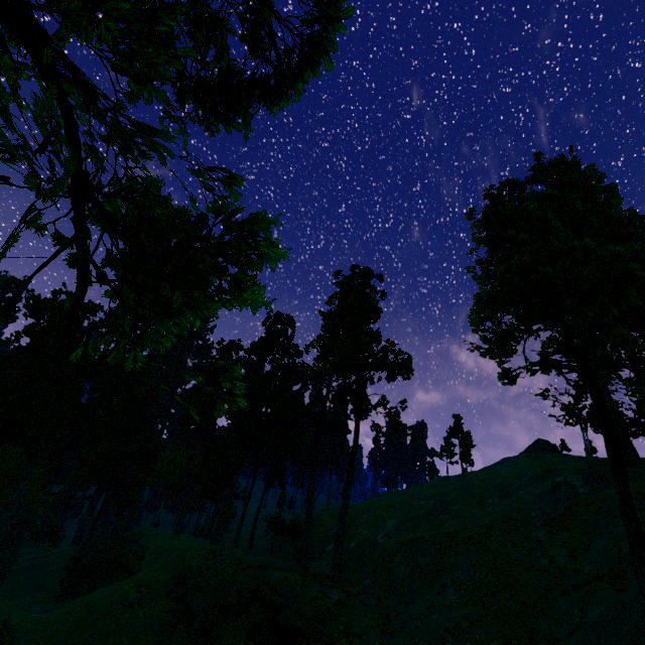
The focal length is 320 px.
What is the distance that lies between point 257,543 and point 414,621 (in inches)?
1507

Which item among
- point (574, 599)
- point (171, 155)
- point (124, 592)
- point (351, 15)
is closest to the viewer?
point (171, 155)

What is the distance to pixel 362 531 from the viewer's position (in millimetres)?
40406

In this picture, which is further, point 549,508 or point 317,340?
point 317,340

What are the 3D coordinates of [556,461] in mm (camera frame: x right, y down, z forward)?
(35034, 20719, 48219)

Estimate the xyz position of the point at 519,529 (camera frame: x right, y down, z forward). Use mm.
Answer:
(17269, 18152, 28266)

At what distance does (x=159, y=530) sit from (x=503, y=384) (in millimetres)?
53227

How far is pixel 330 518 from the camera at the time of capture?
51.6 m

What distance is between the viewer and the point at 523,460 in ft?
180

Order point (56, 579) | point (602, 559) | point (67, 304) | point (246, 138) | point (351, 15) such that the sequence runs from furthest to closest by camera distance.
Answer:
point (56, 579)
point (602, 559)
point (246, 138)
point (351, 15)
point (67, 304)

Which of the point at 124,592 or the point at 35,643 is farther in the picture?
the point at 124,592

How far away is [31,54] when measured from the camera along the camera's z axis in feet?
8.87

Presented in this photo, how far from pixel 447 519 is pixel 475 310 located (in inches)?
1109

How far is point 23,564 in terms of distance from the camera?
5522cm

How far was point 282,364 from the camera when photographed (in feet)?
148

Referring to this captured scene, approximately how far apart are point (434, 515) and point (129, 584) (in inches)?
1268

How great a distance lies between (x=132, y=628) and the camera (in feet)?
80.5

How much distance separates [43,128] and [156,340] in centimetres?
136

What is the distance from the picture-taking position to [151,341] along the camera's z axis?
2.17 metres

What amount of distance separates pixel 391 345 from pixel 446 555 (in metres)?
19.8

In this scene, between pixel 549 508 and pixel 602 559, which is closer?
pixel 602 559

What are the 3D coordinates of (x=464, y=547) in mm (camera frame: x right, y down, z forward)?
(12218, 19436, 27828)

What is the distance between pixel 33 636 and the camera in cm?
2500
